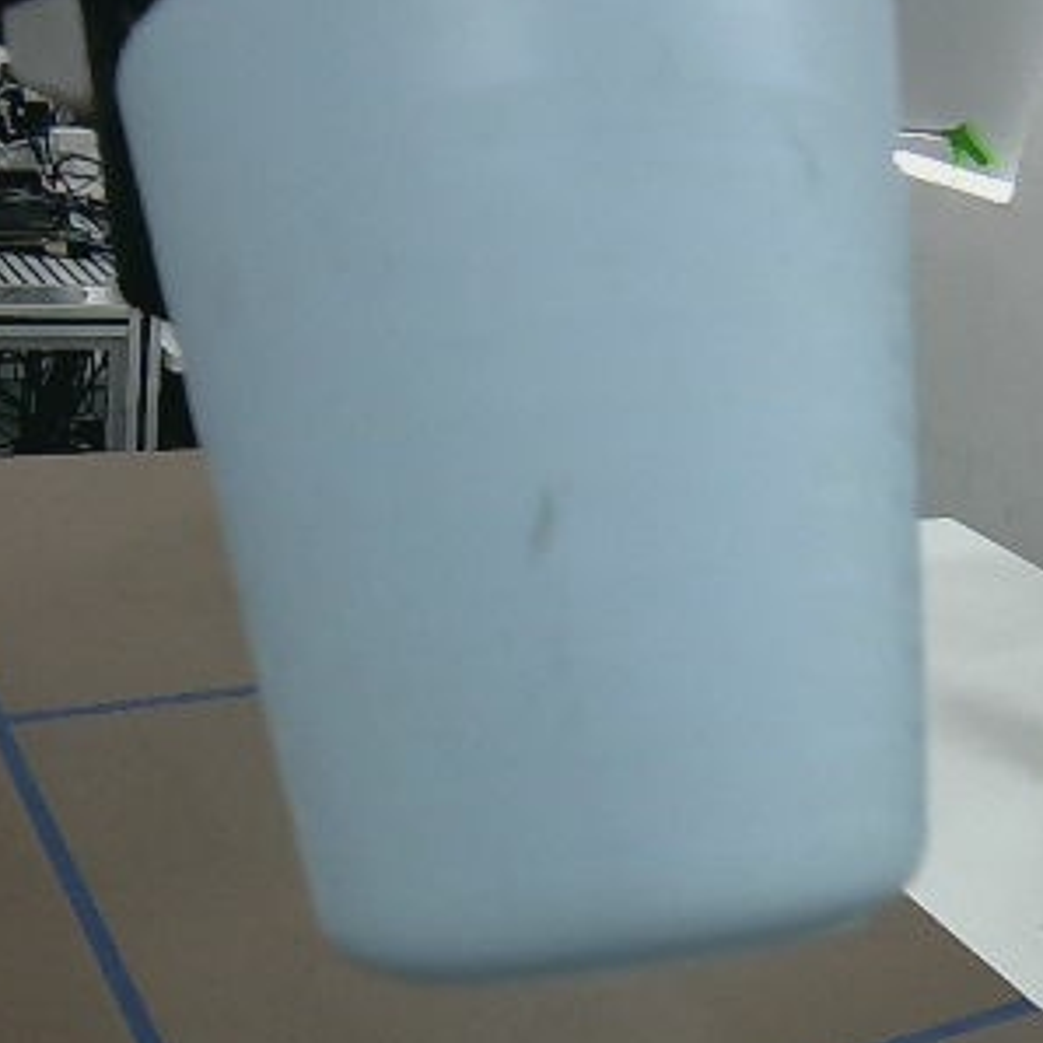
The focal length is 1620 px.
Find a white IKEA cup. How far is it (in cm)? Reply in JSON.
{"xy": [526, 197], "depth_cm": 14.4}
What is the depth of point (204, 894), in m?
0.77
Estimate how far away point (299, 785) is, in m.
0.17
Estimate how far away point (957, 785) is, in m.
1.22
